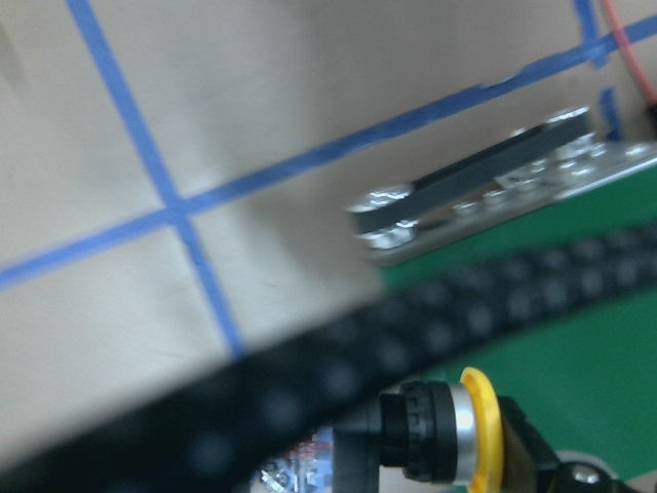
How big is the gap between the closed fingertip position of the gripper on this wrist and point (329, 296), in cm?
11.9

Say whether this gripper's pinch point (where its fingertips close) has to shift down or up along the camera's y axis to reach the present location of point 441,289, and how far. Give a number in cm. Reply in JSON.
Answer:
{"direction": "up", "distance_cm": 4.3}

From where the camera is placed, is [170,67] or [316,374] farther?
[170,67]

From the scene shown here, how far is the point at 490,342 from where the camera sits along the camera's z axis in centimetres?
18.8

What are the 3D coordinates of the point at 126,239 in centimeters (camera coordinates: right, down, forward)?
(-11.1, -0.5, 25.8)

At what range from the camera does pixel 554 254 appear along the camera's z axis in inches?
8.02

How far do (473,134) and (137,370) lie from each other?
0.766 ft

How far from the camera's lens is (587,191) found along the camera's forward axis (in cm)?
20.0

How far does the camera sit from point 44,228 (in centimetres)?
25.3

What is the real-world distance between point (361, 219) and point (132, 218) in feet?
0.434

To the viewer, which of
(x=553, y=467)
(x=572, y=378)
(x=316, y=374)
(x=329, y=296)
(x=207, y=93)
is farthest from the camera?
(x=329, y=296)

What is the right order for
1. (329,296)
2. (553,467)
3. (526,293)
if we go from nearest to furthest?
1. (553,467)
2. (526,293)
3. (329,296)

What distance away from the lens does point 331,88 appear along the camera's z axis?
0.817ft

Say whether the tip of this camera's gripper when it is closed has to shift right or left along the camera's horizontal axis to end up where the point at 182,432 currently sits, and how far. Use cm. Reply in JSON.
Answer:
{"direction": "left", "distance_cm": 5.6}

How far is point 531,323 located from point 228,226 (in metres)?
0.159

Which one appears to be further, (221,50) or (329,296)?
(329,296)

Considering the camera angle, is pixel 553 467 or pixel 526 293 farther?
pixel 526 293

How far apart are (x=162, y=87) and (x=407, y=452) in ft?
0.685

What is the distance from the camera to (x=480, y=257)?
0.204 m

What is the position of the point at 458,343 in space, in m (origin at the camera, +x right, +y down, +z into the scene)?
(0.044, 0.033, 0.167)

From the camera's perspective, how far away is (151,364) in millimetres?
277

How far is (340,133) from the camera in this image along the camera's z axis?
0.835ft

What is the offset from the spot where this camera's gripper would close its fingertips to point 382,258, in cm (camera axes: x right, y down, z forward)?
(0.9, -5.3, 4.0)

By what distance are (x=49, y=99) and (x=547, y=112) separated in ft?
0.857

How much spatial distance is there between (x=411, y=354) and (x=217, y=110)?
0.163 meters

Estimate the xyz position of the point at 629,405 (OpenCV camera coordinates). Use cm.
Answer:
(14.3, 7.5, 22.7)

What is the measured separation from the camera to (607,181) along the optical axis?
0.200m
